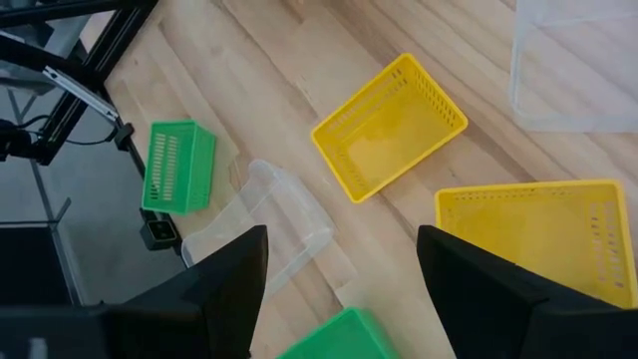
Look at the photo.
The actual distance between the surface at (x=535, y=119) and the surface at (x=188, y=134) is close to 0.514 m.
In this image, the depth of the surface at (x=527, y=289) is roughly 0.063 m.
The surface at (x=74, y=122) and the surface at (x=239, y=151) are 0.535 m apart.
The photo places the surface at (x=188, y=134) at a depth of 0.568 m.
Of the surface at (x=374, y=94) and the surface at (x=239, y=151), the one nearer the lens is the surface at (x=374, y=94).
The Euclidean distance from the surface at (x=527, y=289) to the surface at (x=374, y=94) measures 0.366 m.
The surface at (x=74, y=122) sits 0.784 m from the camera.
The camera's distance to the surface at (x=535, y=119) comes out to 0.352 m.
